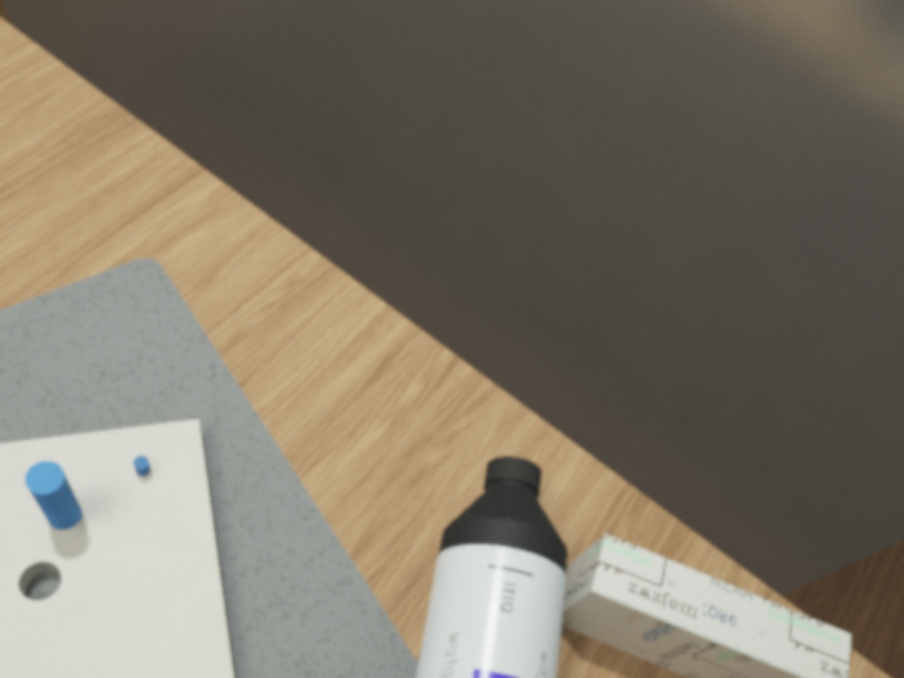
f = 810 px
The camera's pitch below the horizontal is 54 degrees.
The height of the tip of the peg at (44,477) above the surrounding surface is 2 inches.
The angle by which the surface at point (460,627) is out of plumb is 50 degrees.
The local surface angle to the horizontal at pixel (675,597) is 0 degrees.
